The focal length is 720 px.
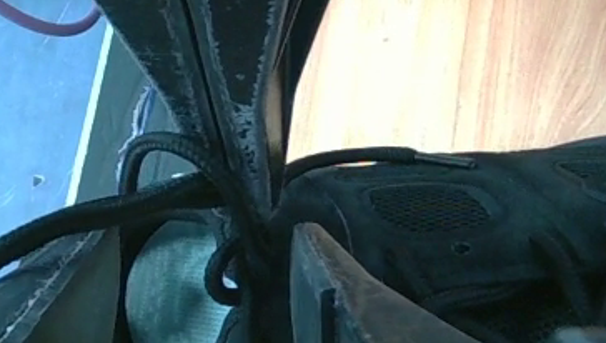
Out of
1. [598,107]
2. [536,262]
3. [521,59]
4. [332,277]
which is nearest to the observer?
[332,277]

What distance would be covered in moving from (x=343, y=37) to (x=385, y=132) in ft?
0.18

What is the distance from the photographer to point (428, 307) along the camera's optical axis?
0.15 metres

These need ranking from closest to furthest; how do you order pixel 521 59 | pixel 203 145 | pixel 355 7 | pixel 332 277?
pixel 332 277
pixel 203 145
pixel 521 59
pixel 355 7

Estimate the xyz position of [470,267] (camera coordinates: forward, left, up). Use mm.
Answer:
(157, -35, -20)

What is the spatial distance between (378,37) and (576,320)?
181mm

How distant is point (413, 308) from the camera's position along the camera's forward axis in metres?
0.10

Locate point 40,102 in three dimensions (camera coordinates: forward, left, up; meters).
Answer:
(0.488, 0.186, 0.049)

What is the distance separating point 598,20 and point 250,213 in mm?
160

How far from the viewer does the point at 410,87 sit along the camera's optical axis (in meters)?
0.29

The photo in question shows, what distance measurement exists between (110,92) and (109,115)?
0.02 m

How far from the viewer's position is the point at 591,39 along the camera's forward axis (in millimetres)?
245

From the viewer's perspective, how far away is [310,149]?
314 mm

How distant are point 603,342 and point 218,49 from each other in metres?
0.08

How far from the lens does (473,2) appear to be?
0.28 meters

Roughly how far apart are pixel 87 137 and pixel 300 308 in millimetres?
336

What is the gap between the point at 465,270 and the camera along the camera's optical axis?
0.16m

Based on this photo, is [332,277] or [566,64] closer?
[332,277]

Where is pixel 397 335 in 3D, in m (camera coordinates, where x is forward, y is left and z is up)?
(0.087, -0.011, -0.019)

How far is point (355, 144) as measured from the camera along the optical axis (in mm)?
298

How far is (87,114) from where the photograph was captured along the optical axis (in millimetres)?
440

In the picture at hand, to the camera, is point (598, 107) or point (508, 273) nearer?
point (508, 273)
